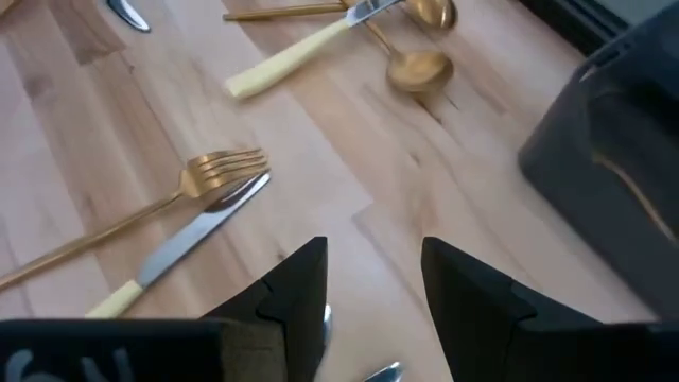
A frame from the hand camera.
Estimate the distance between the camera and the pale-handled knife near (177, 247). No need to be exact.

~9 inches.

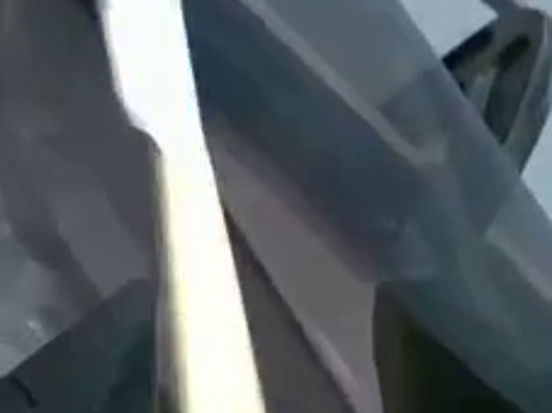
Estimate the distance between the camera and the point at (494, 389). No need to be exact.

~3 inches.

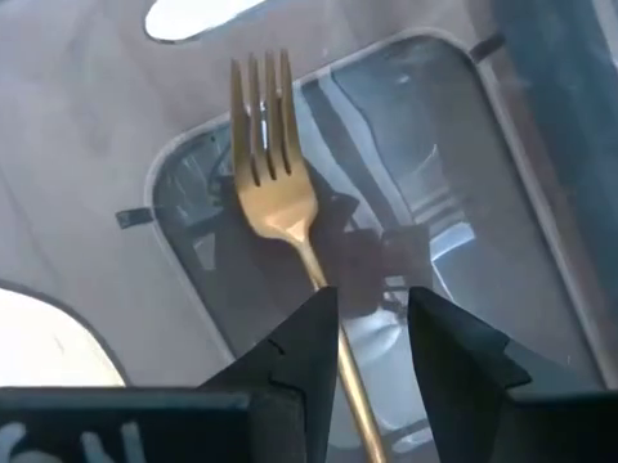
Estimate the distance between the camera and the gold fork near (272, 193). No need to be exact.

~5 inches.

